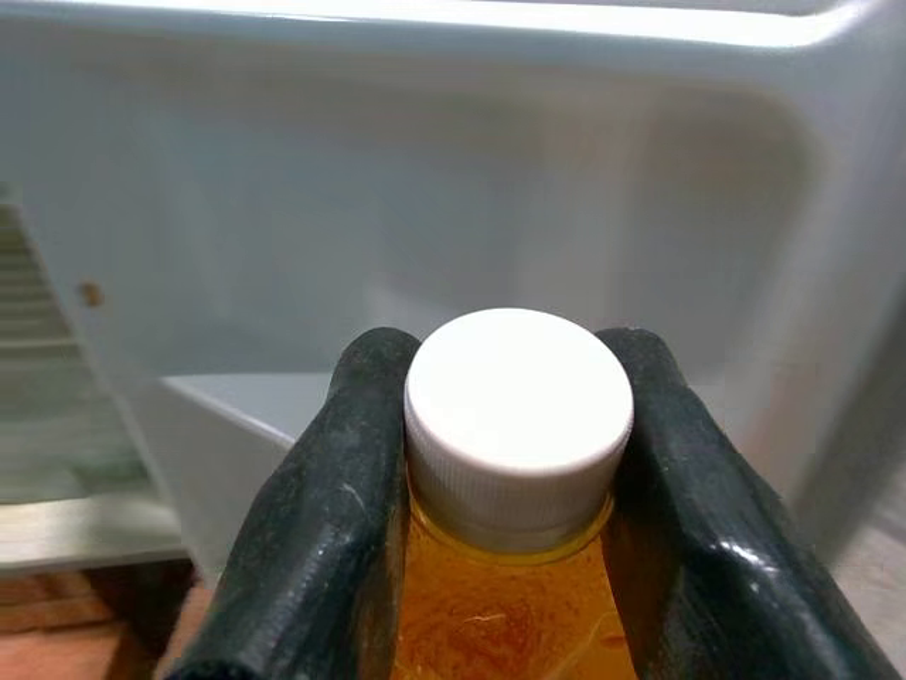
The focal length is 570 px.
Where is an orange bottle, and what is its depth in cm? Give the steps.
Pixel: (520, 400)
Opposite edges: (412, 494), (606, 494)
Size in pixels = 606 - 412 = 194 px
Physical size ≈ 2.4 cm
Distance = focal length · physical size / size in pixels = 570 · 2.4 / 194 = 7.1 cm
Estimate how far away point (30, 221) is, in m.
0.292
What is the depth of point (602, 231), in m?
0.200
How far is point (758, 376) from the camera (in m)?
0.171
